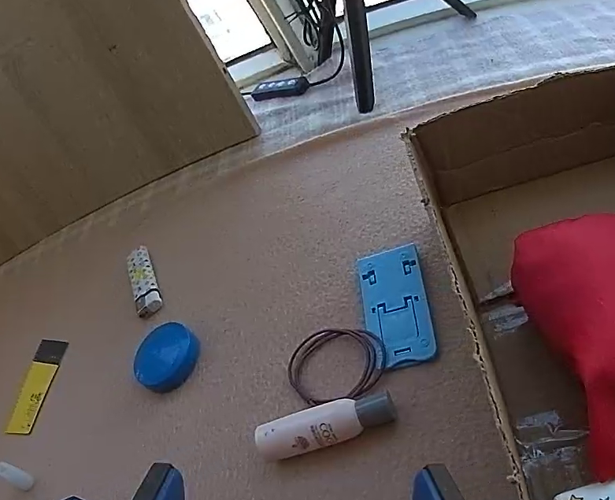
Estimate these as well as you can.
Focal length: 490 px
Query: From the camera's point of view, how much farther is point (136, 79) than point (593, 416)?
A: 64.4 centimeters
B: 44.1 centimeters
C: 20.7 centimeters
D: 30.2 centimeters
Result: D
Query: the depth at the wooden board at (35, 62)?
A: 43.0 centimeters
B: 19.7 centimeters
Result: A
Query: Measure how far the wooden board at (35, 62) and point (35, 379) are from each other.
A: 32.7 centimeters
B: 21.3 centimeters
Result: A
